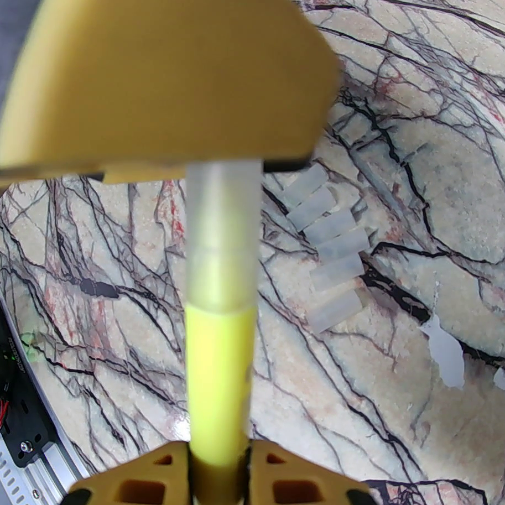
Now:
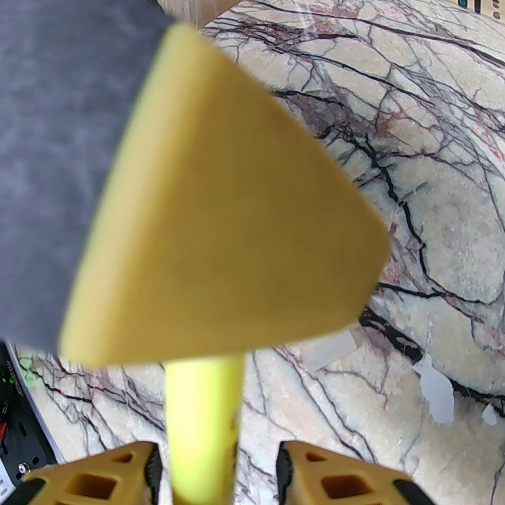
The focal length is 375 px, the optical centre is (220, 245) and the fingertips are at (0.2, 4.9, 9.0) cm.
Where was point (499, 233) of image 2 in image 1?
[503, 193]
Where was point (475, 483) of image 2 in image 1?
[488, 451]
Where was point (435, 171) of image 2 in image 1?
[435, 133]
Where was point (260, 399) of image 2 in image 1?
[264, 364]
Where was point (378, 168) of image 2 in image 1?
[378, 130]
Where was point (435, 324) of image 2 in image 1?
[442, 284]
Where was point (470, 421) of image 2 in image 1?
[481, 385]
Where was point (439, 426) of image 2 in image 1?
[449, 390]
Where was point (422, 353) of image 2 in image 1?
[429, 314]
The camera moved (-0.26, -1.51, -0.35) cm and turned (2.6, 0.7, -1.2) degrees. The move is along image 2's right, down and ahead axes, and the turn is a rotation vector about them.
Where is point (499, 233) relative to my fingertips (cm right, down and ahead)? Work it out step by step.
In image 1: (503, 193)
Lens distortion: too large to triangulate
Estimated depth ≈ 21.9 cm
Right of the camera ≈ 21.1 cm
Down from the camera ≈ -0.9 cm
Offset = (right, down, depth) - fingertips = (21.1, -0.9, 21.9) - (0.2, 4.9, 9.0) = (20.9, -5.8, 12.9) cm
Between the fingers? no
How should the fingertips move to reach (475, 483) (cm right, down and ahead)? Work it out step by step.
In image 1: (488, 451)
Lens distortion: small
Corrected for the turn = (488, 451) rotated by (-2.6, -0.7, 1.2) degrees = (484, 478)
Parallax in x = 484 - 475 = 9 px, too small to triangulate
Estimated depth ≈ 15.4 cm
Right of the camera ≈ 16.7 cm
Down from the camera ≈ 15.6 cm
Offset = (right, down, depth) - fingertips = (16.7, 15.6, 15.4) - (0.2, 4.9, 9.0) = (16.5, 10.7, 6.4) cm
Between the fingers? no
